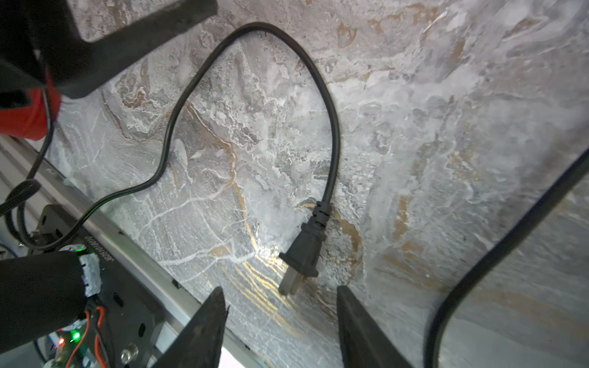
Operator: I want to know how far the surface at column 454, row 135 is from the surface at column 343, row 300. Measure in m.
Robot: 0.100 m.
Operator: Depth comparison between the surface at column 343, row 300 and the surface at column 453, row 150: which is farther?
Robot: The surface at column 453, row 150.
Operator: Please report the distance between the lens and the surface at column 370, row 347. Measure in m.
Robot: 0.061 m.
